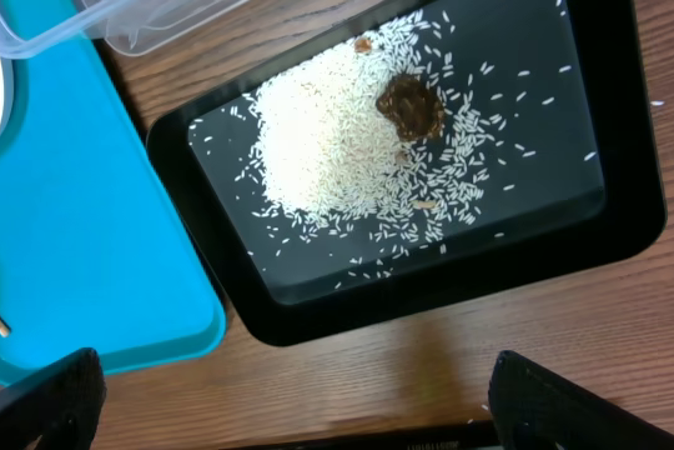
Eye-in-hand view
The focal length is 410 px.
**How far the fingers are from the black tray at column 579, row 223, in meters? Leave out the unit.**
0.260

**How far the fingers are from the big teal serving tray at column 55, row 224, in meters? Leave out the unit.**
0.326

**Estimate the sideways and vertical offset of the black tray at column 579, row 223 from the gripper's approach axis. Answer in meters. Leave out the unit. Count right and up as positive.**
(0.189, -0.040)

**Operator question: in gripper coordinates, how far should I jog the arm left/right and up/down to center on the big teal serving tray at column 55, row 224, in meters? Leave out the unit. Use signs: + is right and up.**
(-0.207, -0.073)

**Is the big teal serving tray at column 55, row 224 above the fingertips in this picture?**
yes

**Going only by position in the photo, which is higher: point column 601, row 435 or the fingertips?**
the fingertips

